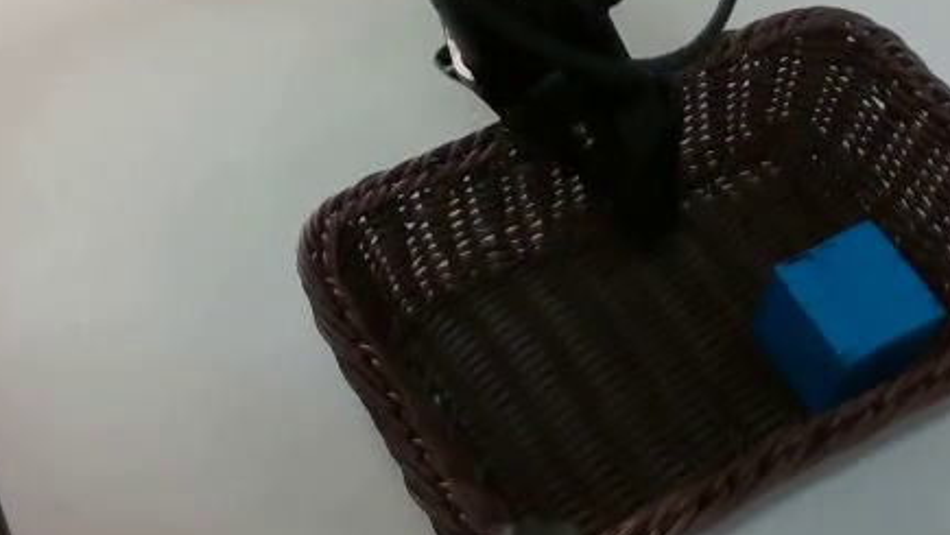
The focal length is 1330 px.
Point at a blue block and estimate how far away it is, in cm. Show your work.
Position in the image: (848, 313)
Endpoints: (768, 357), (920, 276)
Size in pixels = sqrt((920 - 768)**2 + (357 - 276)**2) = 172 px
Actual size ~ 7.2 cm
Depth = focal length * actual size / size in pixels = 1330 * 7.2 / 172 = 55.7 cm
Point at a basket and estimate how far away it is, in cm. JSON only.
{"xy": [372, 348], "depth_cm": 49.6}
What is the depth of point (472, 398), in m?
0.552
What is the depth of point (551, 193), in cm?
58.6
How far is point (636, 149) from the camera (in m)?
0.521
